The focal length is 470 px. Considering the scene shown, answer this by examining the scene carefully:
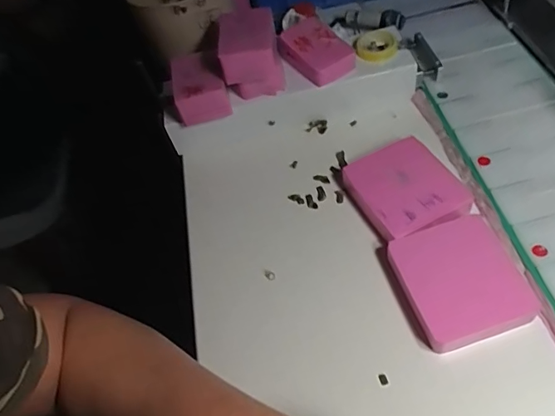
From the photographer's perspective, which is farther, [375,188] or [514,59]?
[514,59]

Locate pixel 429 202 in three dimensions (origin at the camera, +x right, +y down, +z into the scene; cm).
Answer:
(12.5, -0.5, 38.1)

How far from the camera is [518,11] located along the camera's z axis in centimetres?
56.0

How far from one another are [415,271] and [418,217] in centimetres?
4.8

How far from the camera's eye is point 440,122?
45.4 cm

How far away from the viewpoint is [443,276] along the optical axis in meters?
0.350

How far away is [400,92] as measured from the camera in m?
0.474

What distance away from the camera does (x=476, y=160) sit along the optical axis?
1.364ft

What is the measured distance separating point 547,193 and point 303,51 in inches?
10.15

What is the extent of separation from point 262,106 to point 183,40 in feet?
0.442

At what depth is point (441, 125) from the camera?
45.2cm

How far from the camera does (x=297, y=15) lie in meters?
0.514

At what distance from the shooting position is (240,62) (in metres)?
0.417

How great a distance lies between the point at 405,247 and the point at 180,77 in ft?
0.853

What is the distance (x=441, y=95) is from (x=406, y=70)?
0.044 meters

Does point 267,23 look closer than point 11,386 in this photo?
No

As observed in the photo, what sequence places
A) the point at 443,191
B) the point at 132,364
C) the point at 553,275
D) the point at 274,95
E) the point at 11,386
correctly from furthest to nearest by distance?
1. the point at 274,95
2. the point at 443,191
3. the point at 553,275
4. the point at 132,364
5. the point at 11,386

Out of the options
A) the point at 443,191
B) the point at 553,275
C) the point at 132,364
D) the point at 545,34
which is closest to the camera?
the point at 132,364

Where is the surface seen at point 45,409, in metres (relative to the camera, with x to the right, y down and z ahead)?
(-0.158, 0.138, 0.322)

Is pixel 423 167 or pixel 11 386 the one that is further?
pixel 423 167

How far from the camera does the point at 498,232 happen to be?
376 millimetres

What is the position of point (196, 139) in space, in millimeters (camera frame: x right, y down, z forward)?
(-84, -71, 487)

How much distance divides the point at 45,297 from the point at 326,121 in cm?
30.4
